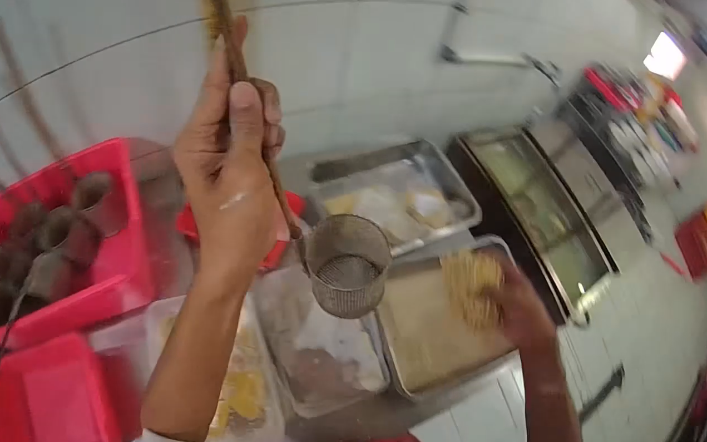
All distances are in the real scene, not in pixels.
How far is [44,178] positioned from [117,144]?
17.7 centimetres

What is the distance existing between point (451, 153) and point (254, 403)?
196.7 cm

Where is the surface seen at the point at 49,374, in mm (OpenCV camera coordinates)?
(-534, 265, 377)

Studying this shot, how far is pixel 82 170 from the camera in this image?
50.3cm

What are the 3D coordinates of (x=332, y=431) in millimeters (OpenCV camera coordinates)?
(-27, 372, 527)

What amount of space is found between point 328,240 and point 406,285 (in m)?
0.218

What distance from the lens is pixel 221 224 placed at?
196 mm

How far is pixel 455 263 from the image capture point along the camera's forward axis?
0.431 m

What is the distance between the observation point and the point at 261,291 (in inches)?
21.47

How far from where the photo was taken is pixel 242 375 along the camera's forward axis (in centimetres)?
45.9

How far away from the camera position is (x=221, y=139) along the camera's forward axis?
19.5 centimetres

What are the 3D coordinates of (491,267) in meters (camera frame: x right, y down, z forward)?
(0.175, 0.055, 0.404)

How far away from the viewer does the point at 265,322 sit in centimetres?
52.1

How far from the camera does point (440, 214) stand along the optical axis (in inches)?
28.26

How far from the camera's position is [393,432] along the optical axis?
57.6 centimetres
